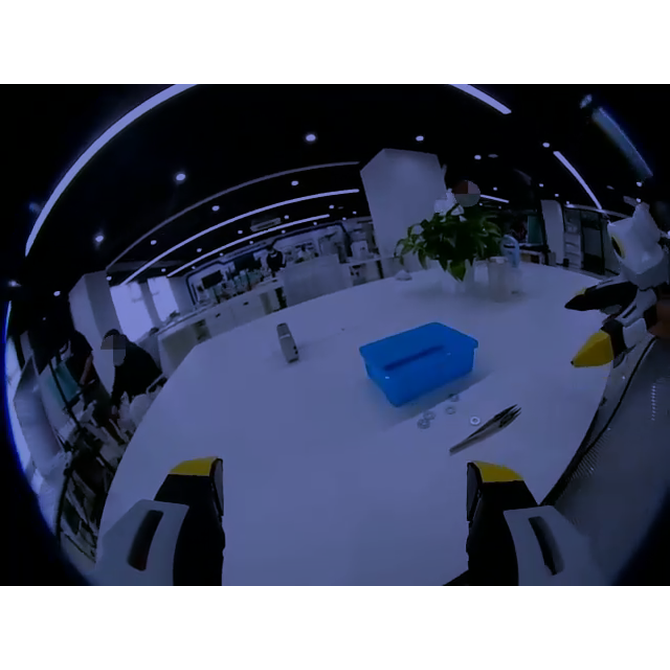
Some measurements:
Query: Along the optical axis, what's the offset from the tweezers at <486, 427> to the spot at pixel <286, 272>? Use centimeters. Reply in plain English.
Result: The spot at pixel <286, 272> sits 128.3 cm further back.
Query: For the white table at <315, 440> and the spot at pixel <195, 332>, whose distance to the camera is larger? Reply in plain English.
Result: Probably the spot at pixel <195, 332>.
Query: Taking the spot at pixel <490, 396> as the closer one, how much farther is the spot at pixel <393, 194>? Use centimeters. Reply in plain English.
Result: 228.9 cm farther.
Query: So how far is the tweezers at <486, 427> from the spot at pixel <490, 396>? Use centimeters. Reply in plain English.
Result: Roughly 6.3 cm.
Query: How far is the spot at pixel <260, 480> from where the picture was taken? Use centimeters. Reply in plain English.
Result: Estimated at 23.7 cm.
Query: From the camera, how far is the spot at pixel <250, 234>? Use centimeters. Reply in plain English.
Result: The camera is 436.5 cm from the spot at pixel <250, 234>.
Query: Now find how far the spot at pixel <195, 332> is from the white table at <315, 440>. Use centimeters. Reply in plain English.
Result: Roughly 347.2 cm.
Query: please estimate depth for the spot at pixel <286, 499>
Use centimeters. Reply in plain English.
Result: Maybe 20.7 cm.
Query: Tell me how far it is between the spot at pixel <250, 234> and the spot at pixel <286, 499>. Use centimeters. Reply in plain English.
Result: approx 566.4 cm
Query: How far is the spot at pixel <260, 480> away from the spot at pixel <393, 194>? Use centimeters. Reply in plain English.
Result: Roughly 352.8 cm in a straight line.
